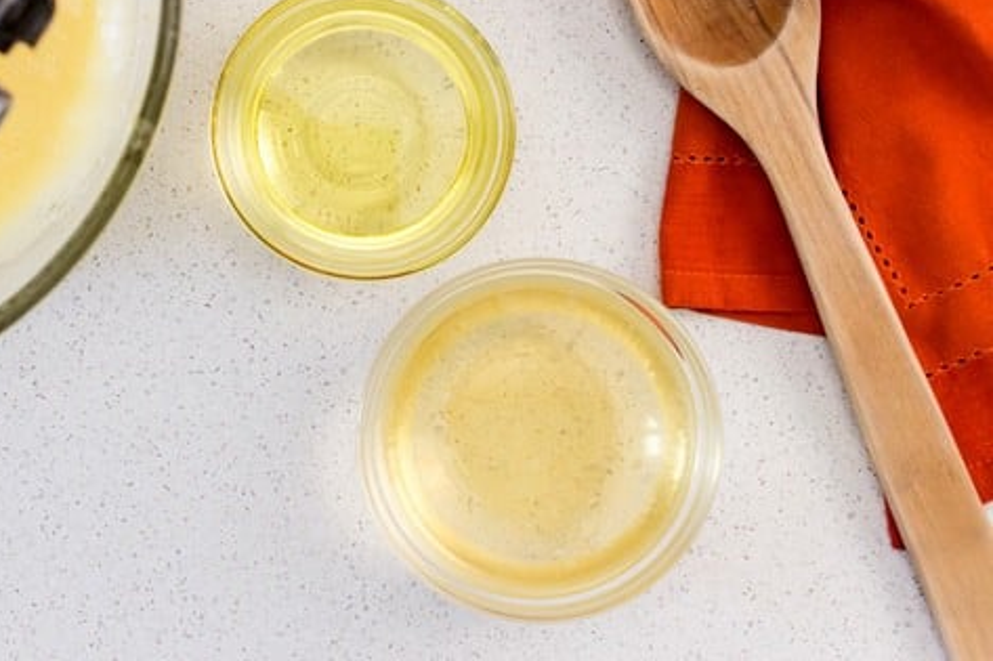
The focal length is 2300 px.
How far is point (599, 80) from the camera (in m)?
0.706
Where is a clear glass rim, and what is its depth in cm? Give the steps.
Pixel: (641, 561)
Endpoints: (364, 410), (712, 489)
Size in the image = sqrt((712 - 364)^2 + (489 - 410)^2) = 357 px
Real size ≈ 10.7 cm
Depth = focal length * real size / size in the image = 2300 * 10.7 / 357 = 68.9 cm
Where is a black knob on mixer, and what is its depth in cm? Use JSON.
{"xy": [9, 5], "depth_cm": 53.8}
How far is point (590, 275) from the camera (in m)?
0.692
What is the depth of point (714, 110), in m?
0.697
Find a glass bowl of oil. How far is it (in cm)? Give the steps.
Pixel: (538, 441)
Endpoints: (387, 340), (693, 534)
Size in the image = sqrt((693 - 387)^2 + (534 - 340)^2) = 362 px
Real size ≈ 11.2 cm
Depth = focal length * real size / size in the image = 2300 * 11.2 / 362 = 71.2 cm
